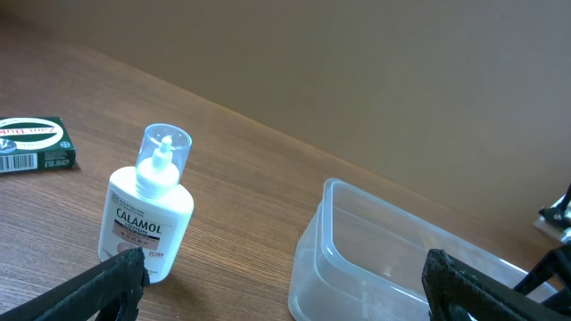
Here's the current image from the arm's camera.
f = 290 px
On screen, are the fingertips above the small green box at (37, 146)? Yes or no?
No.
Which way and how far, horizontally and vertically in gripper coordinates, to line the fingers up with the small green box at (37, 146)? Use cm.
The in-plane displacement from the gripper axis to the small green box at (37, 146) amounts to 24 cm left and 4 cm down.
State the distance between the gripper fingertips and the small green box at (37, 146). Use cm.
Close to 30 cm.
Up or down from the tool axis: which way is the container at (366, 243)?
In the gripper's frame, pointing straight at the container at (366, 243) requires the gripper to move down.
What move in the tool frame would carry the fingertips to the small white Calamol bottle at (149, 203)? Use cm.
Go 9 cm left, 4 cm down and 9 cm forward.
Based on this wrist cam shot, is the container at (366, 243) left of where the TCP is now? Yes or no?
No
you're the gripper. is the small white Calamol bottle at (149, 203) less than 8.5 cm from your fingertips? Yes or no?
No
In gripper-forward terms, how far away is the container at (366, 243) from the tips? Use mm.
213 mm forward.
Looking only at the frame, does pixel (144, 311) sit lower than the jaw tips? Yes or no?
Yes.
